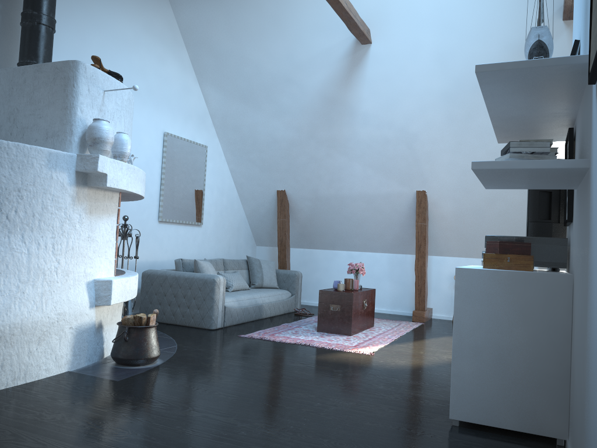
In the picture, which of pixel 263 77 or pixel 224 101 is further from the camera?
pixel 224 101

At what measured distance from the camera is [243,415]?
3.00 metres

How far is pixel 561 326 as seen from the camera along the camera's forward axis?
281 cm

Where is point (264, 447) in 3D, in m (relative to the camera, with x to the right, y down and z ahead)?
(-0.17, 1.10, 2.54)

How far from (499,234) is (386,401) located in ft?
15.1

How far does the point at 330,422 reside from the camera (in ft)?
9.72

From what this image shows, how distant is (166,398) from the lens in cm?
323

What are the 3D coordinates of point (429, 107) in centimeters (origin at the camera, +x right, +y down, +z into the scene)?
(165, -147, 651)

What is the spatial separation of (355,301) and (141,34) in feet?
13.8

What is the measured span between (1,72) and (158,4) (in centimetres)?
303

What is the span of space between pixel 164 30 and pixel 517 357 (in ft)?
19.5

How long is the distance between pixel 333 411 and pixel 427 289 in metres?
4.68

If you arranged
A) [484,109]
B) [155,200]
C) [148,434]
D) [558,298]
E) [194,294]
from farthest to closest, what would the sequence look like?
1. [155,200]
2. [484,109]
3. [194,294]
4. [558,298]
5. [148,434]

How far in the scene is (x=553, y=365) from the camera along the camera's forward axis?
281 cm

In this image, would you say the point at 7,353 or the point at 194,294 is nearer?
the point at 7,353

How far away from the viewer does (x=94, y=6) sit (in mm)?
5751

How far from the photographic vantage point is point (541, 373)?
112 inches

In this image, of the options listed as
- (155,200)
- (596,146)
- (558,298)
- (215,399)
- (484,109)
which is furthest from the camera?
(155,200)

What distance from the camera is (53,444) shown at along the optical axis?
244 cm

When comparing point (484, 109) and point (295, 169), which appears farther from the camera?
point (295, 169)

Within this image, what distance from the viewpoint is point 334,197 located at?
795 centimetres

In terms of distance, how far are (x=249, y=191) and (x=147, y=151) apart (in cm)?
224

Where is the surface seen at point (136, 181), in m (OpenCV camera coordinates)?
(-1.38, -0.36, 4.42)
